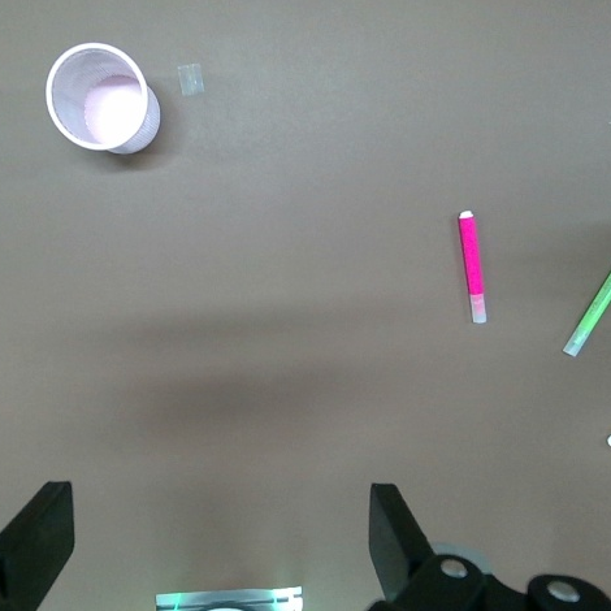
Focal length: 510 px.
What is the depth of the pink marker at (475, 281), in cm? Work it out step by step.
Physical span ~ 13.5 cm
Edge pixels: (465, 211), (481, 323)
Span in pixels = sqrt((481 - 465)**2 + (323 - 211)**2) = 113 px
Distance from the camera = focal length * physical span / span in pixels = 510 * 13.5 / 113 = 60.9 cm
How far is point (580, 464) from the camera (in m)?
0.645
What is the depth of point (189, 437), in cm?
61.9
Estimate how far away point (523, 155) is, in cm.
55.9
